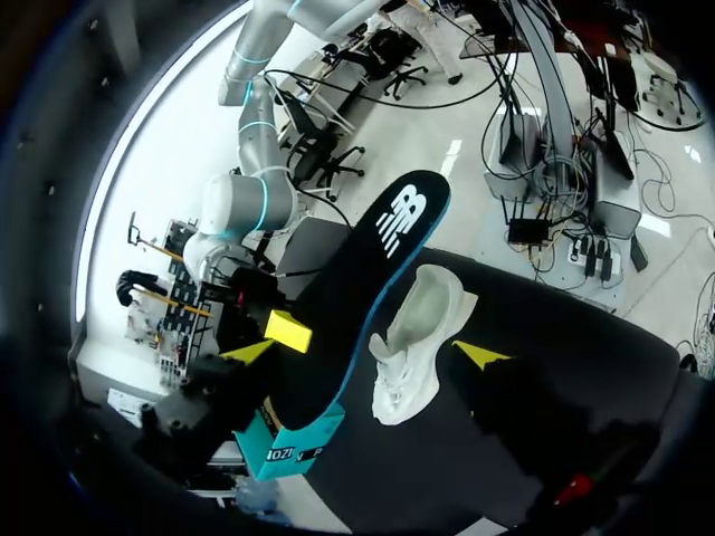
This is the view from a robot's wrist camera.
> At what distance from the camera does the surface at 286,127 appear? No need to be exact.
Around 2.3 meters.
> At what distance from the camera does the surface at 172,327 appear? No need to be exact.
Around 2.2 meters.
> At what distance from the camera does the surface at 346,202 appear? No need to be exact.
Around 2.2 meters.
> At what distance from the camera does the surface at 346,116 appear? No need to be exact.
Around 3.2 meters.
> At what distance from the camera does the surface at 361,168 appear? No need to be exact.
Around 2.3 meters.
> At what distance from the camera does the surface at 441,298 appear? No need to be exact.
Around 0.3 meters.
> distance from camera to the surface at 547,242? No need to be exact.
Around 0.8 meters.
